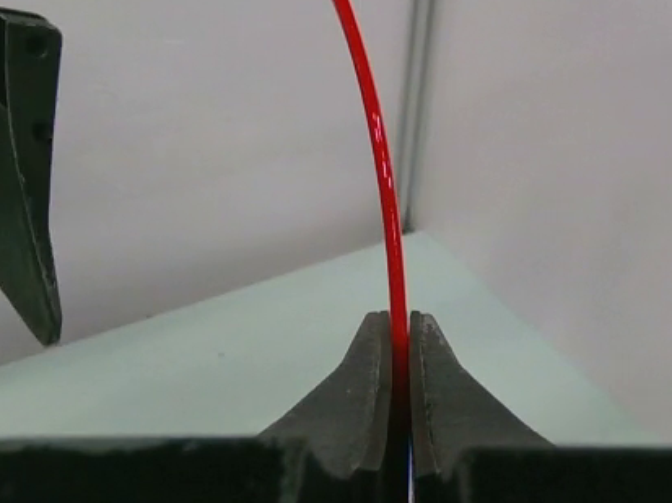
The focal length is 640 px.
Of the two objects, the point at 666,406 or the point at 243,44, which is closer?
the point at 666,406

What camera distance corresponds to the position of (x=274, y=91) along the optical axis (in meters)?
0.818

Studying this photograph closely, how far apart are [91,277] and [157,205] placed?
0.122 metres

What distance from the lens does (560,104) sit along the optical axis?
68.0cm

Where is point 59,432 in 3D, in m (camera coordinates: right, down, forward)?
(-0.293, 0.192, 0.709)

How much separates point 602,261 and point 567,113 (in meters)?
0.170

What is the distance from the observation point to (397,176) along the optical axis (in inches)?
38.83

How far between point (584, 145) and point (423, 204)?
0.351 meters

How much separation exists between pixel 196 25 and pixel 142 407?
0.430m

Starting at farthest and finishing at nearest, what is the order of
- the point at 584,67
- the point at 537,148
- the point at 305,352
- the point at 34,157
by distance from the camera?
the point at 305,352
the point at 537,148
the point at 584,67
the point at 34,157

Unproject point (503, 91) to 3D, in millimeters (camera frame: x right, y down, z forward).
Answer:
(204, -194, 757)

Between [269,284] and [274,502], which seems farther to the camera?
[269,284]

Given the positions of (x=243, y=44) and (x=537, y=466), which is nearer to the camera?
(x=537, y=466)

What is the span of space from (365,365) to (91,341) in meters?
0.777

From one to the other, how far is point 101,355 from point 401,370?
758 millimetres

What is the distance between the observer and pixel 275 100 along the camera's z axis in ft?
2.708

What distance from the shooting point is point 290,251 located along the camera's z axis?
97.5 centimetres

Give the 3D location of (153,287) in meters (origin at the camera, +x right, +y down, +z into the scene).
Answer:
(-0.243, 0.048, 0.889)

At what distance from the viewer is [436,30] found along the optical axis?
840 mm

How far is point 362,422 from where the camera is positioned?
3.30 inches

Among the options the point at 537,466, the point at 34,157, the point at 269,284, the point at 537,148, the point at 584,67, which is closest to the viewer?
the point at 537,466

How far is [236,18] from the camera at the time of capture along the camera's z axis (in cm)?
74.4

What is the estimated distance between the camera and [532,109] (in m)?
0.721
